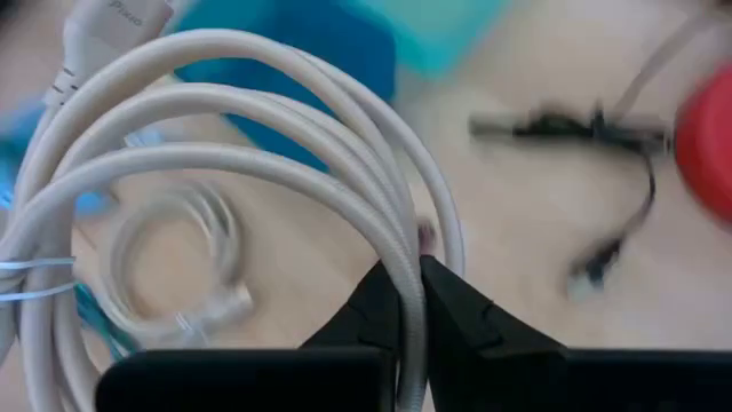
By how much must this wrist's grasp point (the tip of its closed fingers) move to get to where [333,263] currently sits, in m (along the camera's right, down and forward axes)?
(-0.039, 0.027, 0.202)

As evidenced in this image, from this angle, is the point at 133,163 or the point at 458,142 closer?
the point at 133,163

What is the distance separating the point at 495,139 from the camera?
0.30 m

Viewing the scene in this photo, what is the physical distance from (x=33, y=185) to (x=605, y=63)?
0.36 meters

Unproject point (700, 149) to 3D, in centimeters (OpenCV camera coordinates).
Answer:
(22.5, -4.0, 25.0)

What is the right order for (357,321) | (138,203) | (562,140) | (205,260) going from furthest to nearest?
(138,203), (205,260), (562,140), (357,321)

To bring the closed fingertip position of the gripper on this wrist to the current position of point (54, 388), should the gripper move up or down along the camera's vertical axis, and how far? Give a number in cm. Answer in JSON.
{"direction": "down", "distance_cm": 2.8}

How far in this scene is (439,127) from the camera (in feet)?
1.04

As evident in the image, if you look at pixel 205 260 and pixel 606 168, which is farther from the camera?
pixel 205 260

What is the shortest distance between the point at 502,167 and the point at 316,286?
18.0 cm

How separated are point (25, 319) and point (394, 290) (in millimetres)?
93

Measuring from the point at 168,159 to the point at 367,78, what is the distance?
10.45 inches

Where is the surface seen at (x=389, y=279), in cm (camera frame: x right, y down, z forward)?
(0.5, 1.7, 8.7)

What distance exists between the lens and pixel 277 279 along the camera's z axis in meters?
0.32

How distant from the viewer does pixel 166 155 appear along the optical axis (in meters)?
0.08

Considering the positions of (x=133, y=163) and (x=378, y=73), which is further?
(x=378, y=73)

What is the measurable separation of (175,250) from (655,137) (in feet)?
1.35

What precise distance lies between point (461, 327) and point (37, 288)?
0.10 metres

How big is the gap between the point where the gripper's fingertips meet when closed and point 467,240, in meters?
0.19

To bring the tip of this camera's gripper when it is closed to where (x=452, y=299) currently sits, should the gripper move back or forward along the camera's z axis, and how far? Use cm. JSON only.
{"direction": "back", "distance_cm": 3.2}

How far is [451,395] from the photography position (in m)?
0.07

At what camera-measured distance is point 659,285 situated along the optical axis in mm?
256

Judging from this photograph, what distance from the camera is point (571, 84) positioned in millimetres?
298

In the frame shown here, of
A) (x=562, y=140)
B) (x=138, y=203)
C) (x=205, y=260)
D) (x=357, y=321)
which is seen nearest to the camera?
(x=357, y=321)

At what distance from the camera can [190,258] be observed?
342 mm

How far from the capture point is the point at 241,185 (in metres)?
0.35

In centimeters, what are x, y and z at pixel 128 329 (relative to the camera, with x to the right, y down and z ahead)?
(-21.7, 10.9, 33.5)
